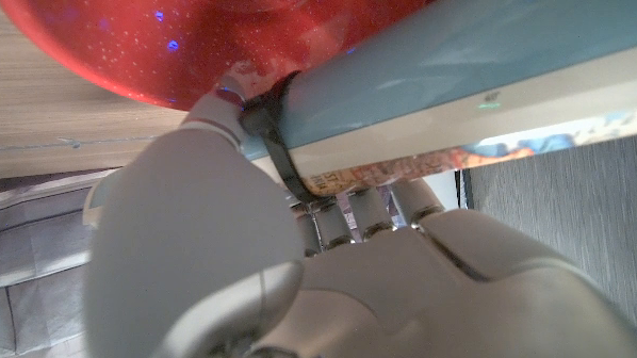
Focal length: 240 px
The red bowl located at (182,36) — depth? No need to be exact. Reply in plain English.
The range from the camera to the red bowl located at (182,36) is 14 cm.
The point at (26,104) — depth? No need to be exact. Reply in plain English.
The range from the camera to the point at (26,104) is 23 cm.
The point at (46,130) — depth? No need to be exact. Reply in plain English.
The range from the camera to the point at (46,130) is 30 cm.
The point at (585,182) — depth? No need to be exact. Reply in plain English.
The range from the camera to the point at (585,182) is 132 cm.
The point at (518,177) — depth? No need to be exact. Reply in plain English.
The range from the camera to the point at (518,177) is 165 cm.
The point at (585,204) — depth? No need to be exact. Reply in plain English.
The range from the camera to the point at (585,204) is 133 cm.
